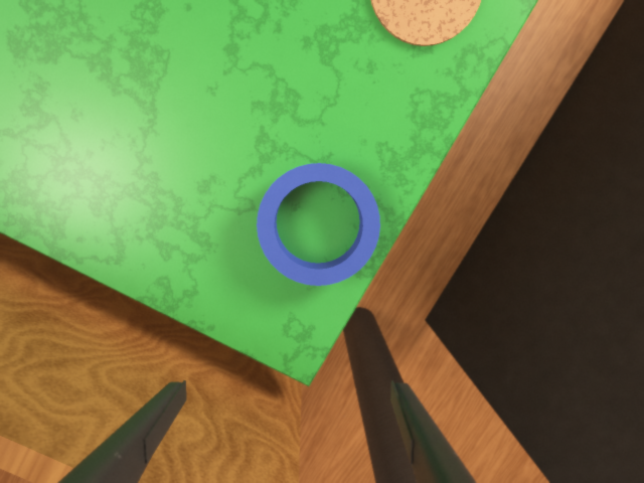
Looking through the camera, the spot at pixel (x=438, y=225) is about 41in away.
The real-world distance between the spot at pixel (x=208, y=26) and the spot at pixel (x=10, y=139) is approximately 8in.
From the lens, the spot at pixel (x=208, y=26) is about 14in away.
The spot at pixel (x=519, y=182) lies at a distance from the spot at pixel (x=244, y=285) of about 33in.
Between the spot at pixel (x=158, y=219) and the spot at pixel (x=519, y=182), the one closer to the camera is the spot at pixel (x=158, y=219).
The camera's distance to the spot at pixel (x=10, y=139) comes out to 14in.
